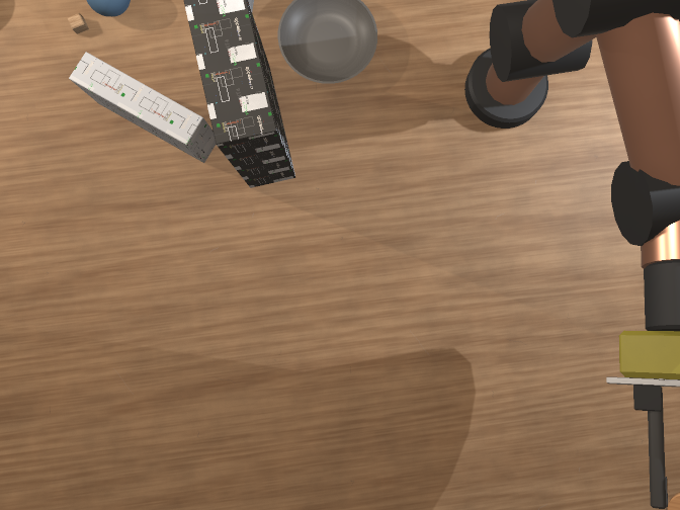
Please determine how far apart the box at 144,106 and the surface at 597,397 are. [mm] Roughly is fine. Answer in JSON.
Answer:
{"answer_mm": 691}
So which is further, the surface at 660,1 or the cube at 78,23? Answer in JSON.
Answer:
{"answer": "cube at 78,23"}
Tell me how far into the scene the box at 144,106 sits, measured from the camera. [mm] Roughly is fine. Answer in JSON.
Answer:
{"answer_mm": 778}
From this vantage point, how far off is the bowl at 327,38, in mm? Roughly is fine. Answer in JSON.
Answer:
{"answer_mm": 876}
